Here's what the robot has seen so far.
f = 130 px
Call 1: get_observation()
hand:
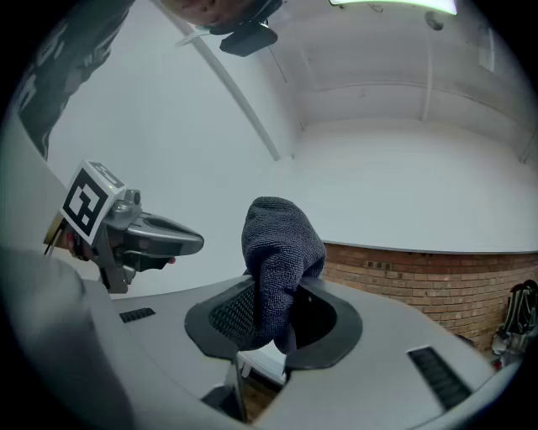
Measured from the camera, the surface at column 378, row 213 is 797 mm away.
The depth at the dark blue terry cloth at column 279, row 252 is 84 mm.
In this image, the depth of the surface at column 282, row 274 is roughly 80 mm.
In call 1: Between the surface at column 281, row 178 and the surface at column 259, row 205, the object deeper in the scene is the surface at column 281, row 178.
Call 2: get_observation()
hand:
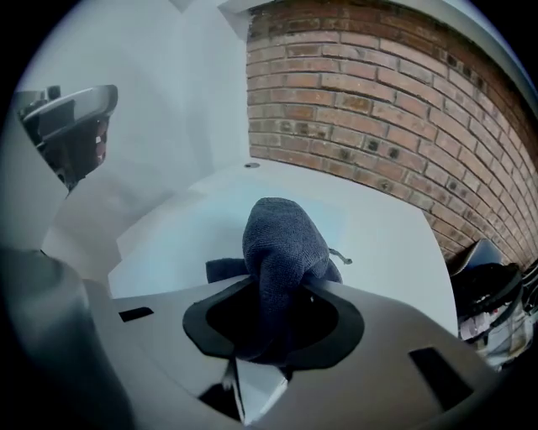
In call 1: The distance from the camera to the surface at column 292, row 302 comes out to 83 mm.
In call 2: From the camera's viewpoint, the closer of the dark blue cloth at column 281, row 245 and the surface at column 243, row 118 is the dark blue cloth at column 281, row 245.
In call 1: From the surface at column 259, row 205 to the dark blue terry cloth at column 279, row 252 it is 48 mm.
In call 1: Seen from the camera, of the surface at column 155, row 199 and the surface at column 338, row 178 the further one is the surface at column 338, row 178.
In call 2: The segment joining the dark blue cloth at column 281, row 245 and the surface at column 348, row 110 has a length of 489 mm.
